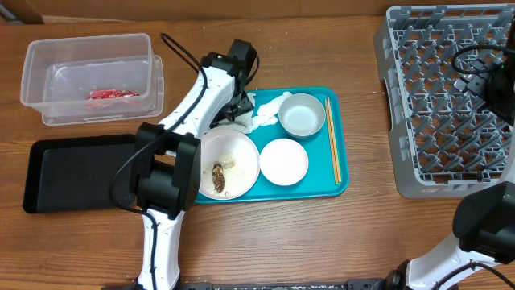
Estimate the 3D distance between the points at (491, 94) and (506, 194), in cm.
28.8
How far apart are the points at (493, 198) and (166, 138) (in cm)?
44.0
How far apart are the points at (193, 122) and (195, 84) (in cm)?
9.4
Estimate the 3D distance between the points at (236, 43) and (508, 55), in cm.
47.2
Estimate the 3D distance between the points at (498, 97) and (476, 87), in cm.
4.8
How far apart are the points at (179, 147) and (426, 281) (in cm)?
47.1
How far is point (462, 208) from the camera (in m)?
0.517
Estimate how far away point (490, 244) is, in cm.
48.0
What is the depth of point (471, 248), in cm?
50.1
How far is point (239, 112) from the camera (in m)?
0.855
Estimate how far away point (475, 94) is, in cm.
67.0
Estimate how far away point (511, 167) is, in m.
0.462
